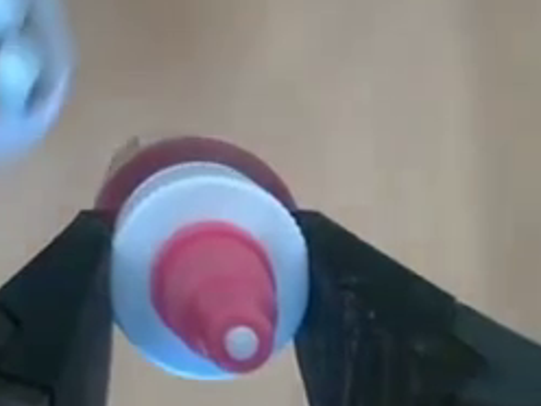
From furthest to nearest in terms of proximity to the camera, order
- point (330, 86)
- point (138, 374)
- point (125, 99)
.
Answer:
point (330, 86)
point (125, 99)
point (138, 374)

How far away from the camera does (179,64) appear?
0.32m

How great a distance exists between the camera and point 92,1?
0.31m

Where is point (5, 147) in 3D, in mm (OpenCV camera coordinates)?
(-112, -23, 285)

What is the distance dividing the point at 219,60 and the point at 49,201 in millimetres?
101

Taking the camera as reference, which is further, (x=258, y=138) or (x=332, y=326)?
(x=258, y=138)

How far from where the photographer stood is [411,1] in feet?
1.16

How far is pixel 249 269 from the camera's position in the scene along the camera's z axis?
88 millimetres

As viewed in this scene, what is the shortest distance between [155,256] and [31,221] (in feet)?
0.69

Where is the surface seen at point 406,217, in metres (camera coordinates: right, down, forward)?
(0.058, 0.005, 0.329)

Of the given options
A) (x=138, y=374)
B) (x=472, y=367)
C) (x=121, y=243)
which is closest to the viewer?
(x=472, y=367)

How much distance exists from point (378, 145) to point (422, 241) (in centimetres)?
4.6

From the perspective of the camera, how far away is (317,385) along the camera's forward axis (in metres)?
0.09

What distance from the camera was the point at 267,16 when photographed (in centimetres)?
33.1

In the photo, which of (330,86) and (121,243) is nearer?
(121,243)

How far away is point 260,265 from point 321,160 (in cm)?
23.7

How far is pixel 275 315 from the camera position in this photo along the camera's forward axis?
0.286ft

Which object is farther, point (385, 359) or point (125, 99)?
point (125, 99)

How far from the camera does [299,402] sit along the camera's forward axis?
0.986 ft

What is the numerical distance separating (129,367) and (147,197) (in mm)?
207

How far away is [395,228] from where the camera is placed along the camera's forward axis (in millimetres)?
327

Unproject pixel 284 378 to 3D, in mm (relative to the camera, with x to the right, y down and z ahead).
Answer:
(4, 71, 301)

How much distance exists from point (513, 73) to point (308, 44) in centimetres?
10.0
